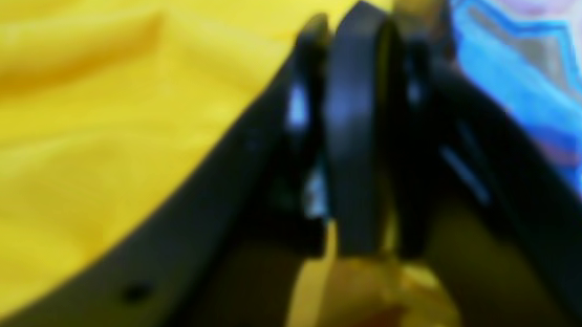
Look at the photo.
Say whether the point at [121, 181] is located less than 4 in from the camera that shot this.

no

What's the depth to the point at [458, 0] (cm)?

18.2 cm

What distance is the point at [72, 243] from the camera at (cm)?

16.9 cm

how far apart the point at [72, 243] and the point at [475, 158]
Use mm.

126 mm

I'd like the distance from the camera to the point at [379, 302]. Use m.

0.146 m

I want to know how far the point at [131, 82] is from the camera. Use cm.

18.0 cm

